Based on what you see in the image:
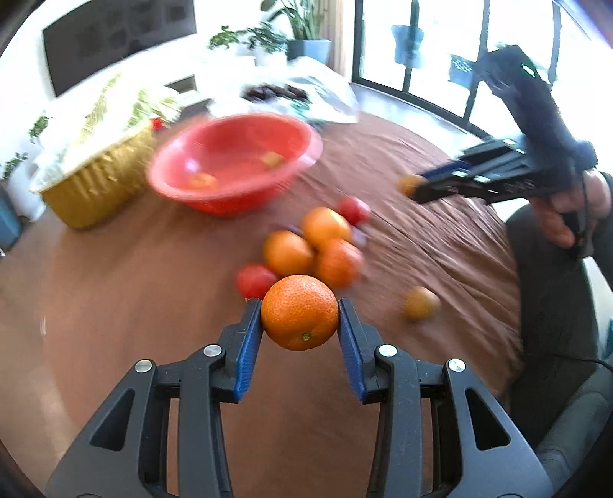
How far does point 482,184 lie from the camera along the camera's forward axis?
12.0 centimetres

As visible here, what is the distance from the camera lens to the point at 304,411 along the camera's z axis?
5.21 inches

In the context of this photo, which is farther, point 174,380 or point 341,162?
point 341,162

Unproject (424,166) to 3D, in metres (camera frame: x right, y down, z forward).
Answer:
(0.193, -0.122, 0.314)

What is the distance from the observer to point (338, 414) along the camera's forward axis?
0.130 meters

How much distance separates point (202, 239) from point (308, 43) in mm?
2256

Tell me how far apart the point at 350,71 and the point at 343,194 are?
273.5 centimetres

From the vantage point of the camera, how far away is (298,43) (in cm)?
156.1

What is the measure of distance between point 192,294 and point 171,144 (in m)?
0.200

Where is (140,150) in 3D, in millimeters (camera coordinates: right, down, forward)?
(-225, -135, 258)

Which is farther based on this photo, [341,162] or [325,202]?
[341,162]

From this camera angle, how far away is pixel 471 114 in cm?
147.0

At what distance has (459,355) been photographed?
0.481ft

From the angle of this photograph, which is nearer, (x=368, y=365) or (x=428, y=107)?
(x=368, y=365)

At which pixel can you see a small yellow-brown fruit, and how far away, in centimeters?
(422,303), 16.0 centimeters

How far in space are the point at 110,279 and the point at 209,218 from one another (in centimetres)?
13.6

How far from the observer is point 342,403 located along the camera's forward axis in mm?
135

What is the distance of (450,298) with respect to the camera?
0.180 meters
